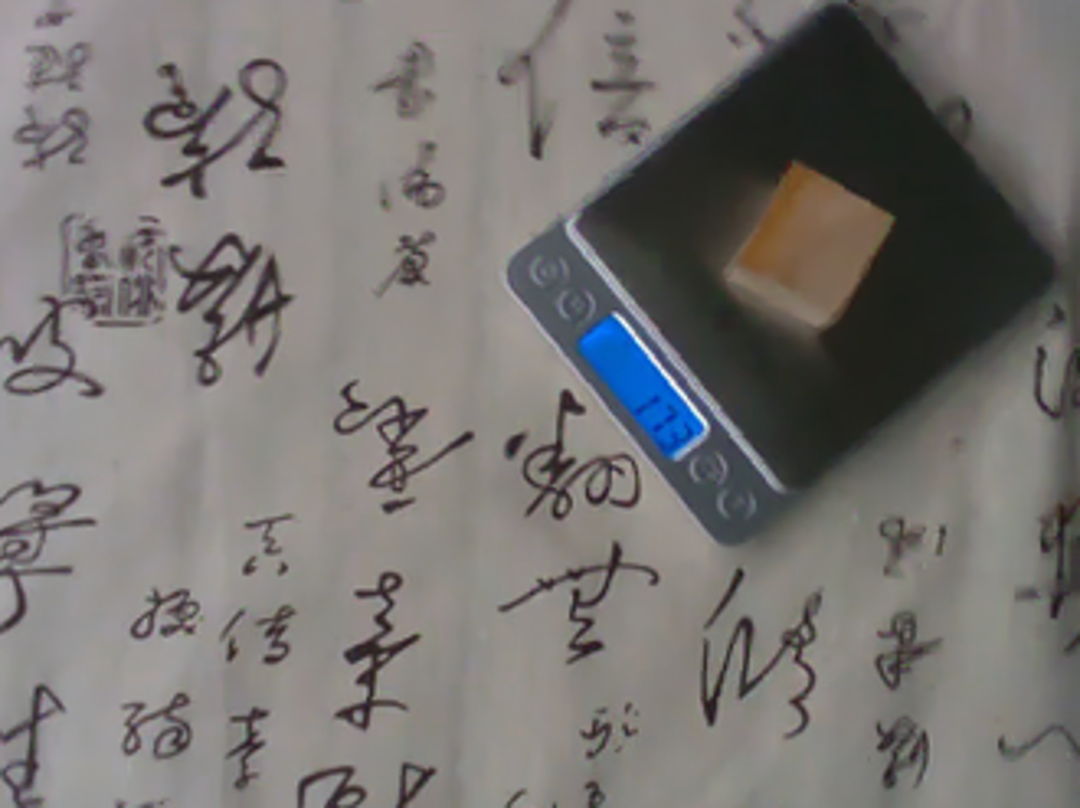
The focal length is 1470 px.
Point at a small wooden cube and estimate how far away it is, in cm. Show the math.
Location: (800, 263)
Edges: (774, 309), (842, 190)
Span in pixels = √((842 - 774)² + (309 - 190)²) = 137 px
Real span ≈ 3.7 cm
Depth = focal length × real span / span in pixels = 1470 × 3.7 / 137 = 39.7 cm
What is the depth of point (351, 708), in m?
0.42
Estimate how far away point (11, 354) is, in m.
0.42
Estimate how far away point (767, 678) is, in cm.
42.5
